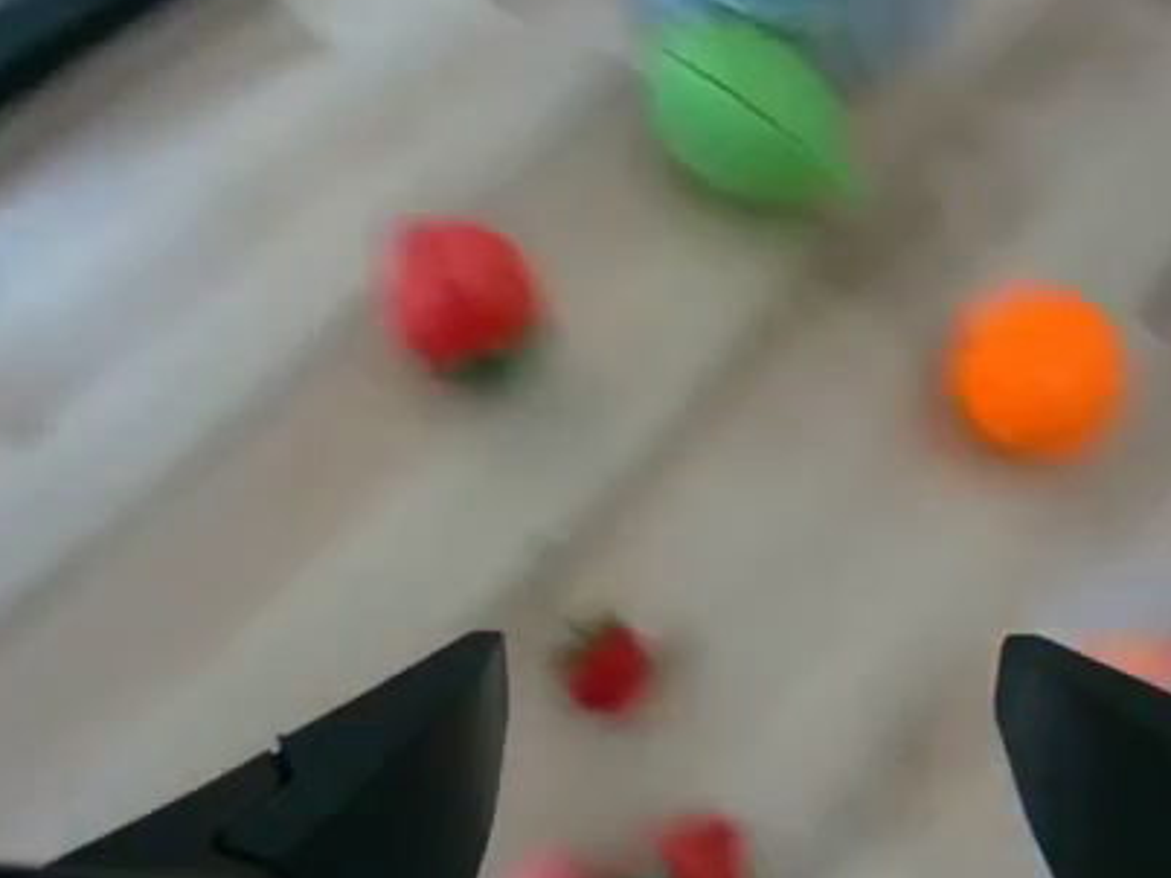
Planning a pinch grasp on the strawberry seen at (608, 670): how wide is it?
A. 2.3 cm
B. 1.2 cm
A.

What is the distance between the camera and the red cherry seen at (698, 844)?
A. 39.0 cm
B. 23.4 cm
B.

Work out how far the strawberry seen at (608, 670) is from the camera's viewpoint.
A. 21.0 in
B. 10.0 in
B.

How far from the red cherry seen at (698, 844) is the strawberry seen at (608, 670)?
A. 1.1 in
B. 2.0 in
B.

